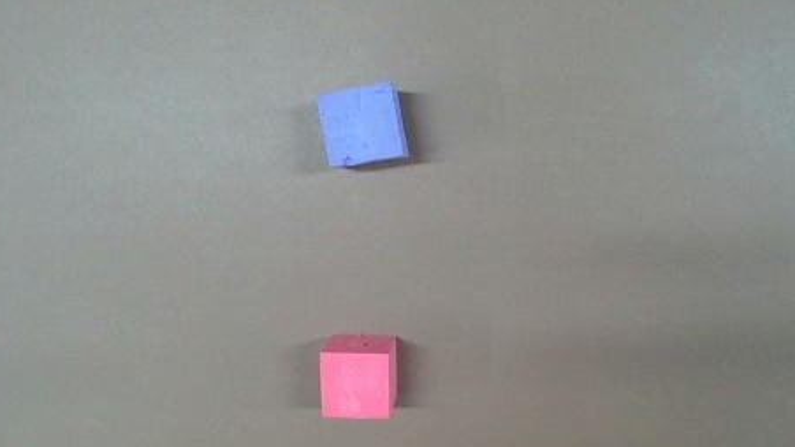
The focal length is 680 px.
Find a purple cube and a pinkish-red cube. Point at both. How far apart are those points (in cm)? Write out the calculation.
Purple cube: at (363, 127), depth ≈ 54.5 cm
Pinkish-red cube: at (359, 379), depth ≈ 58.5 cm
Offset in the image plane ≈ 20.6 cm
Depth offset = 58.5 − 54.5 = 4.0 cm
Straight-line distance = √(offset in the image plane² + depth offset²) = √(20.6² + 4.0²) = 21.0 cm
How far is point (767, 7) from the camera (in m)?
0.567
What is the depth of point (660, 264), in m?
0.612
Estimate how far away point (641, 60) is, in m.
0.579
